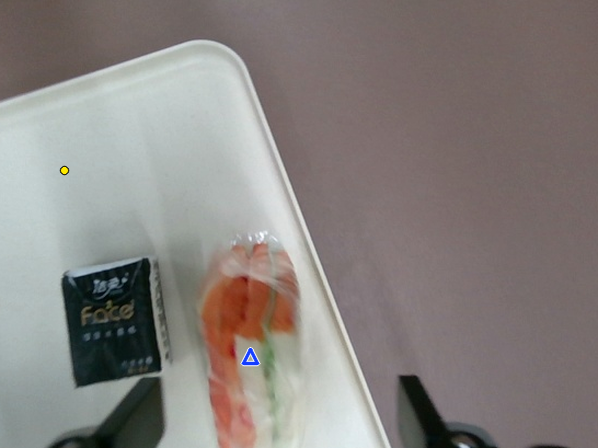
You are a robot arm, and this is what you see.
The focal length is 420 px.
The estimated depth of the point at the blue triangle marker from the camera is 7.9 inches.
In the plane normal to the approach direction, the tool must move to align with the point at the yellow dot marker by 6.6 inches to the left and 3.2 inches up.
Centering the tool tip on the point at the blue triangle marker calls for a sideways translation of 0.8 inches to the left.
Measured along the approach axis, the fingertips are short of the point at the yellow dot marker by 6.1 inches.
